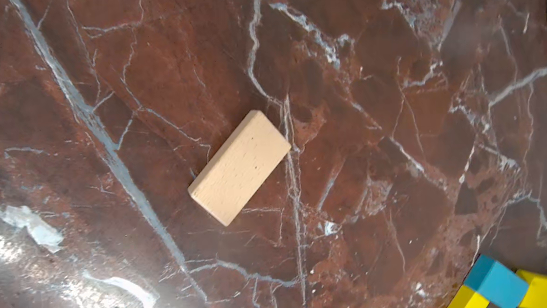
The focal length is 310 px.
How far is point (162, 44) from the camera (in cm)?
16.5
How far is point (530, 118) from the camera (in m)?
0.256
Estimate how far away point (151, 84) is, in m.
0.168
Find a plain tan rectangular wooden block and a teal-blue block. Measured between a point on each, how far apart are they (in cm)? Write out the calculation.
Plain tan rectangular wooden block: pixel (256, 146), depth ≈ 17.8 cm
Teal-blue block: pixel (492, 278), depth ≈ 27.0 cm
Offset across the image ≈ 22.7 cm
Depth offset = 27.0 − 17.8 = 9.2 cm
Distance = √(offset across the image² + depth offset²) = √(22.7² + 9.2²) = 24.5 cm
